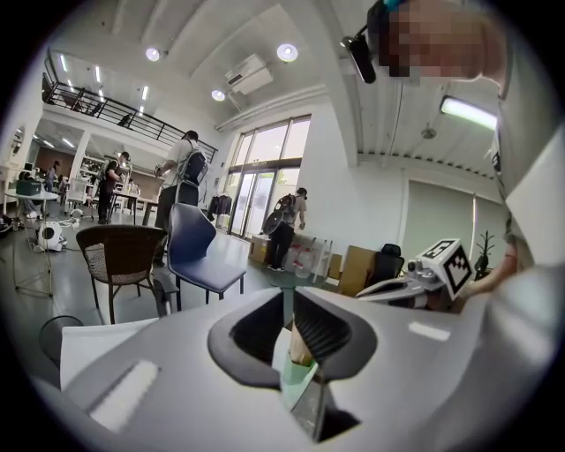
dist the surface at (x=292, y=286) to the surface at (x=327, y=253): 0.89 meters
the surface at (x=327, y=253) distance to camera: 2.31 meters
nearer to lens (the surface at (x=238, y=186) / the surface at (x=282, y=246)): the surface at (x=282, y=246)
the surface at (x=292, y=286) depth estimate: 1.82 meters
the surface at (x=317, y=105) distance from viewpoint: 3.03 meters
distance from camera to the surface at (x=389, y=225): 2.08 meters
